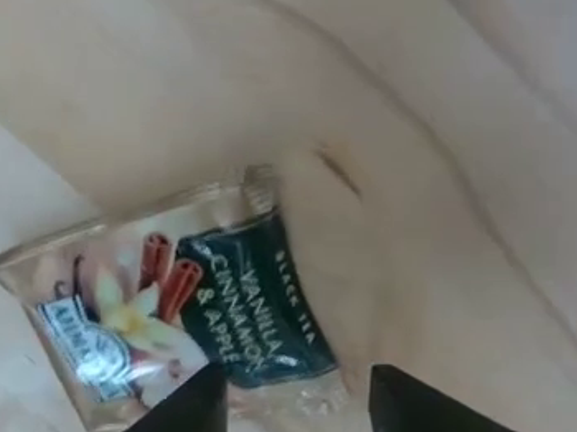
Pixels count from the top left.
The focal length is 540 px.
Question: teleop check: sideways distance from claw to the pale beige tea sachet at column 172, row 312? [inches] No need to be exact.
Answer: Left: 1 in

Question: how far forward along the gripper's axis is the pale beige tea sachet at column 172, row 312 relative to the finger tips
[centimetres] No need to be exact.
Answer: 2 cm

